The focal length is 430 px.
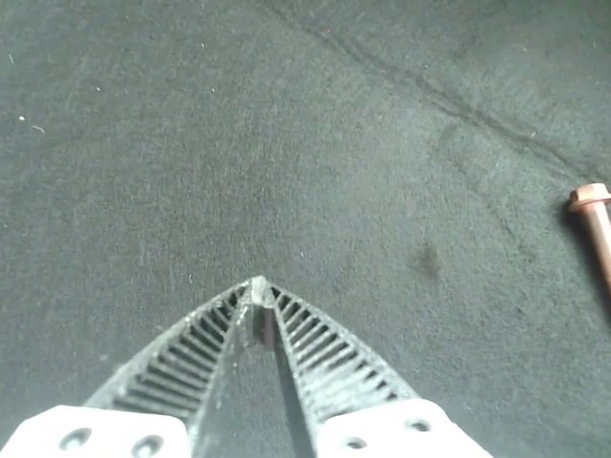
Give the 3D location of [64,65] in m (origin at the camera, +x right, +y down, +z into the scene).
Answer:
(-0.152, -0.102, 0.285)

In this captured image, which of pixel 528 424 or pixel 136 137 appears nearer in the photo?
pixel 528 424

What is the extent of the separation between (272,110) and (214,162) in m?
0.046

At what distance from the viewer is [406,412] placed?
0.260ft

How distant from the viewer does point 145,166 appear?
0.250 m

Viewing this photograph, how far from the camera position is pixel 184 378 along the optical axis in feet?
0.292

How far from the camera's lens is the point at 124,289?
226 mm

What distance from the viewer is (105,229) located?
0.242 metres

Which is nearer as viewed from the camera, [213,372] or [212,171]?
[213,372]

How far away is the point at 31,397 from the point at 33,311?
0.043m

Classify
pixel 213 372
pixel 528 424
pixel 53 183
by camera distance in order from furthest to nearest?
1. pixel 53 183
2. pixel 528 424
3. pixel 213 372

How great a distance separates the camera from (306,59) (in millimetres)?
261

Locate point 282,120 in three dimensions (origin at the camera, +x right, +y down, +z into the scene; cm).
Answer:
(-0.9, -5.7, 24.8)

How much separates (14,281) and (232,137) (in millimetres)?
141

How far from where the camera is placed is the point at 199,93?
0.261 meters

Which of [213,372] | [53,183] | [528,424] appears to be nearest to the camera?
[213,372]

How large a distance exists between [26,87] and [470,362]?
0.307 meters

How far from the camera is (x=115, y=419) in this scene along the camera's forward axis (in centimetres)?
7.4

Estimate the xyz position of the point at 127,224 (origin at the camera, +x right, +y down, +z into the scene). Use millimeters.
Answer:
(-94, 2, 240)

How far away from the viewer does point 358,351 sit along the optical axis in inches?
3.86

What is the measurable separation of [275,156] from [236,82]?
0.057 metres
